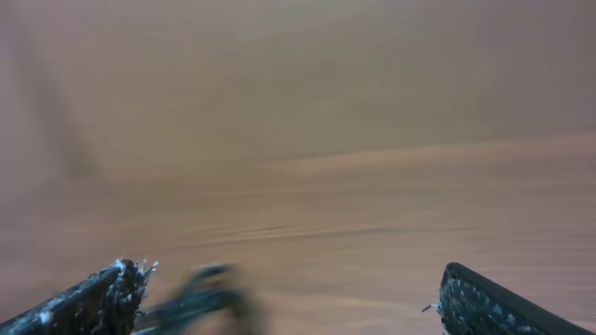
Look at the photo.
larger camera distance pixel x=86, y=22 or pixel x=435, y=36:
pixel x=86, y=22
pixel x=492, y=245 to pixel x=86, y=22 straight line (cm):
91.2
depth to pixel x=298, y=239 (cm):
42.1
farther of pixel x=411, y=132 and pixel x=289, y=277:
pixel x=411, y=132
pixel x=289, y=277 / pixel x=568, y=202 distance (cm):
35.8
pixel x=492, y=245 z distance from camera (cm):
33.7
pixel x=568, y=202 camera depth (cm):
37.2
Euclidean pixel x=435, y=36–pixel x=298, y=239 (cm):
40.6
